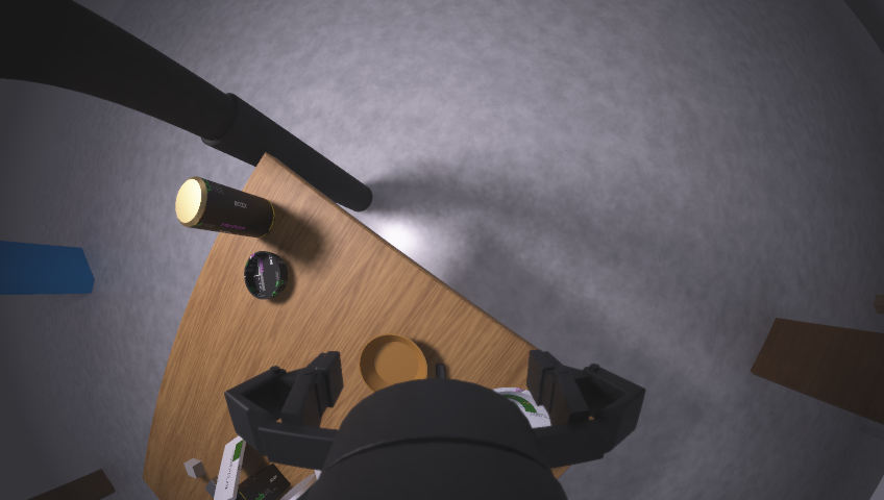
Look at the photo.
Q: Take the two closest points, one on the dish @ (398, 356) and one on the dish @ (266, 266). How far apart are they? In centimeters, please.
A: 13 cm.
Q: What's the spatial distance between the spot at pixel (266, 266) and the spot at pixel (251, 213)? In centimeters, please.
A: 8 cm.
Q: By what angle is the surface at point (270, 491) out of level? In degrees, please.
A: 90 degrees.
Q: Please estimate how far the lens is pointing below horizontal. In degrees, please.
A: 82 degrees.
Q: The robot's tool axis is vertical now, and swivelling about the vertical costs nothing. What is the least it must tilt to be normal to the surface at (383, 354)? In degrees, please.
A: 1 degree.
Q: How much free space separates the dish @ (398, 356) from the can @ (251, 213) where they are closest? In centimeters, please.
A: 19 cm.
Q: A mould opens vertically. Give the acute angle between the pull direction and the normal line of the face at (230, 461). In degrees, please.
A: 57 degrees.
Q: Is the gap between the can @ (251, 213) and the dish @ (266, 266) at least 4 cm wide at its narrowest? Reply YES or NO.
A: NO.
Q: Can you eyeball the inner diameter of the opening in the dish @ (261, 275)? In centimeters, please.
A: 6 cm.
